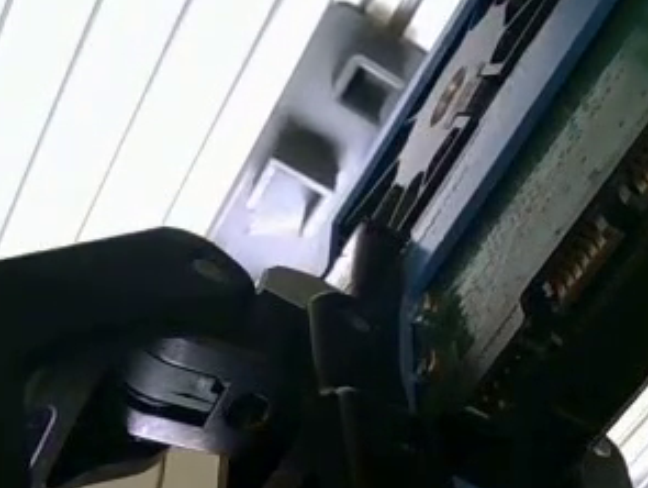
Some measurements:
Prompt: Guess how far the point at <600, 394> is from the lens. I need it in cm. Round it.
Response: 11

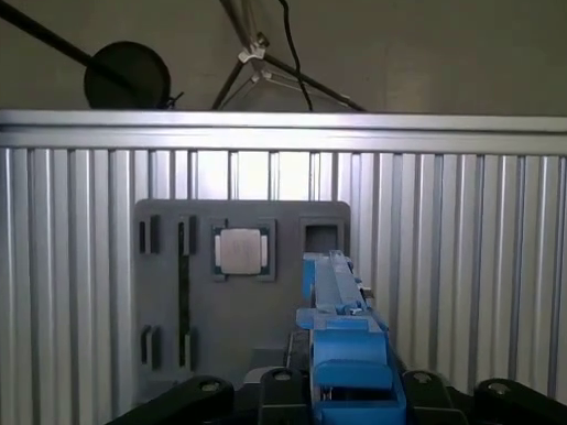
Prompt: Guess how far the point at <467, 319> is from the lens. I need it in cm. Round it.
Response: 42

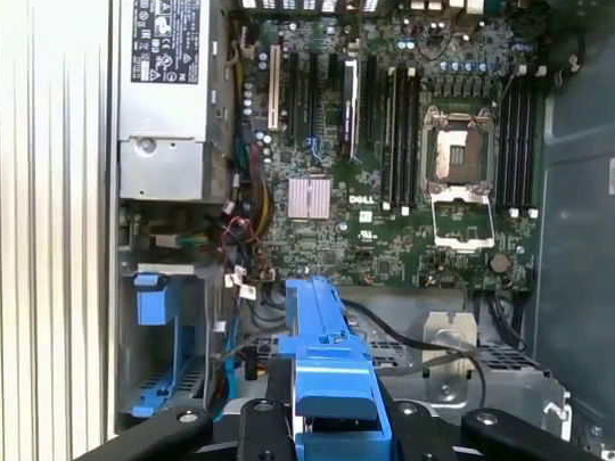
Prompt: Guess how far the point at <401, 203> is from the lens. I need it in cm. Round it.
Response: 49

